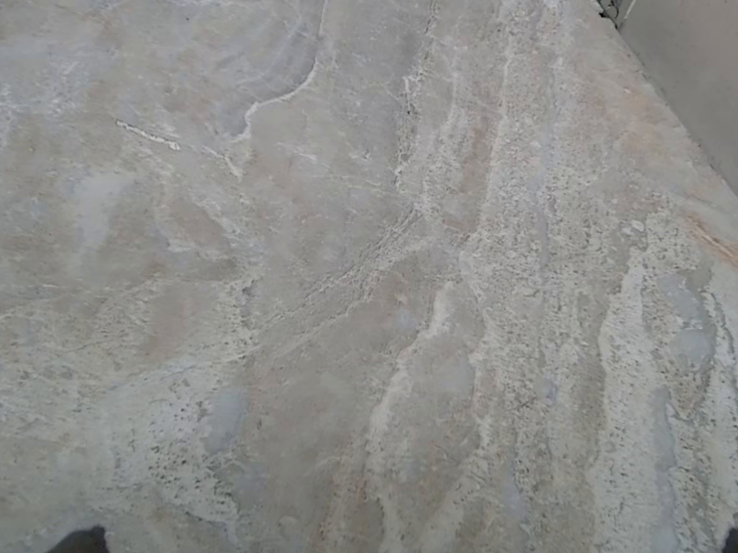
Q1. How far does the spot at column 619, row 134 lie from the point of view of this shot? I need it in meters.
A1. 0.306 m

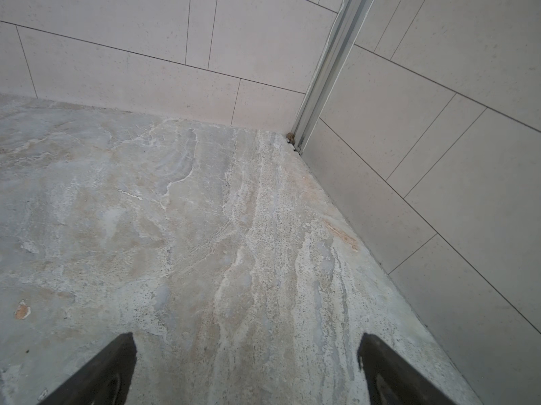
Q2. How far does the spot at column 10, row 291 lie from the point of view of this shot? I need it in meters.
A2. 0.138 m

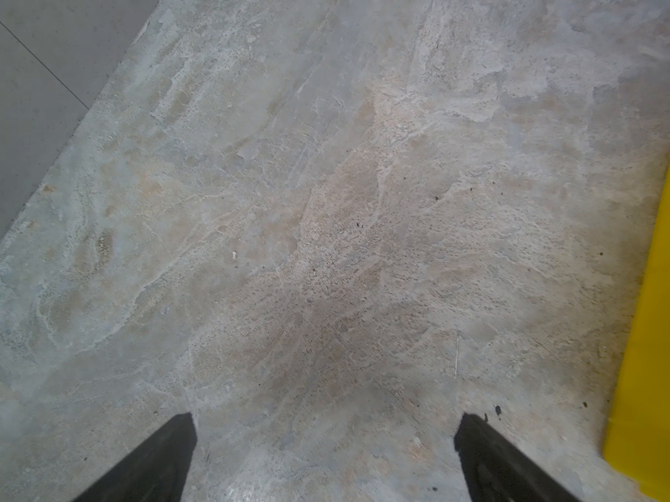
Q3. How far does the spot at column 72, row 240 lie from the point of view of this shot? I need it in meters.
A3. 0.197 m

